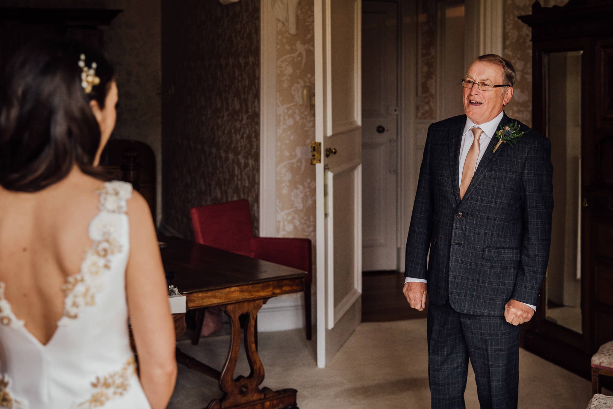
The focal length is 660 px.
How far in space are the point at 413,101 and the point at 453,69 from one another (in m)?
0.46

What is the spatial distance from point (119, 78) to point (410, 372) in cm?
526

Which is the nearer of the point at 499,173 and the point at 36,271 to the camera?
the point at 36,271

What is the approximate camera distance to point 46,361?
4.04 ft

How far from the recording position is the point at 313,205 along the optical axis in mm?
4652

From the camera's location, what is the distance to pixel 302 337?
14.5 ft

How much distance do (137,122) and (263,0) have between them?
374 cm

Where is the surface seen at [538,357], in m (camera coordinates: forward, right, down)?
(3.92, 1.39, 0.91)

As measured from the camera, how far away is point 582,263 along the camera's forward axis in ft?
11.8

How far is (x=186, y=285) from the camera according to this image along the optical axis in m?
2.77

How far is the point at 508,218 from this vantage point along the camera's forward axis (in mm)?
2262

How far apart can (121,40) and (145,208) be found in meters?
6.77

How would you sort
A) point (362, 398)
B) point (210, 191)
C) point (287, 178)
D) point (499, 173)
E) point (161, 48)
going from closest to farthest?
point (499, 173) < point (362, 398) < point (287, 178) < point (210, 191) < point (161, 48)

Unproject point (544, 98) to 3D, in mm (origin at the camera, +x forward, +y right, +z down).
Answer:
(3717, 1346, -602)

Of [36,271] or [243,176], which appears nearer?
[36,271]

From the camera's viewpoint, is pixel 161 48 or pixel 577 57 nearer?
pixel 577 57

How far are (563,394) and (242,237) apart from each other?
2078 millimetres

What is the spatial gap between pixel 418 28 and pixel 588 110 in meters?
2.87

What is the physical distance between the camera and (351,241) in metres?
4.28

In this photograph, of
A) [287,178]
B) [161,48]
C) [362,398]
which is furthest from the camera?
[161,48]

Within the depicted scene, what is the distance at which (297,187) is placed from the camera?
4.58m

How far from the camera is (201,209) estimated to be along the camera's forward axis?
4.00 meters

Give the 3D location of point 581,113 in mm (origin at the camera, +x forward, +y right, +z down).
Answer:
(3531, 1478, -488)
